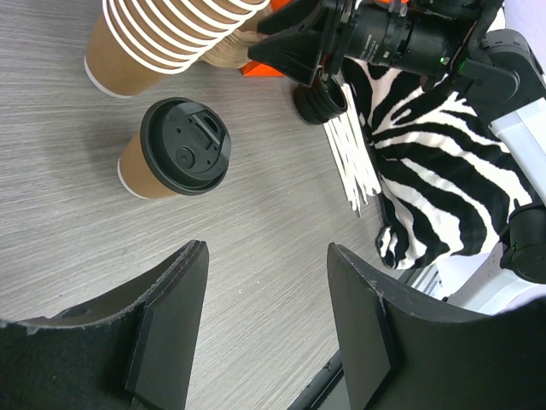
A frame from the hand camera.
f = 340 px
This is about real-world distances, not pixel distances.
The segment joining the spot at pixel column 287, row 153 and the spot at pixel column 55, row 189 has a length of 34.7 cm.
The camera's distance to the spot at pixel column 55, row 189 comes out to 30.1 cm.
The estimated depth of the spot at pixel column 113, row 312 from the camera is 7.1 cm.
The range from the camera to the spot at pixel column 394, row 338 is 6.9 cm.
